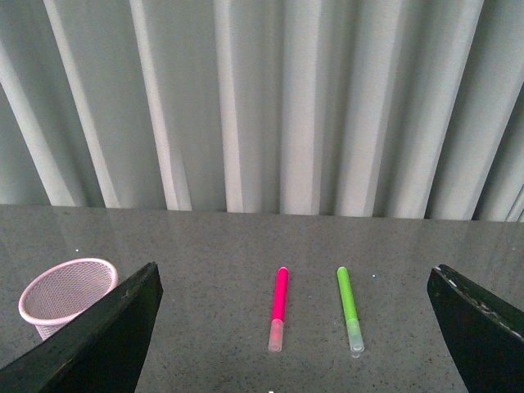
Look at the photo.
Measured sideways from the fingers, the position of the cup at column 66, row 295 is 226 millimetres left.
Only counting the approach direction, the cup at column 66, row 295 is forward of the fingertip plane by 181 millimetres.
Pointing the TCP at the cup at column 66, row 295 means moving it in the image down.
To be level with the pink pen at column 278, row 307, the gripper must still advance 220 millimetres.
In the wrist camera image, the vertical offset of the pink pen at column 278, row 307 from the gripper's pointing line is 261 millimetres down.
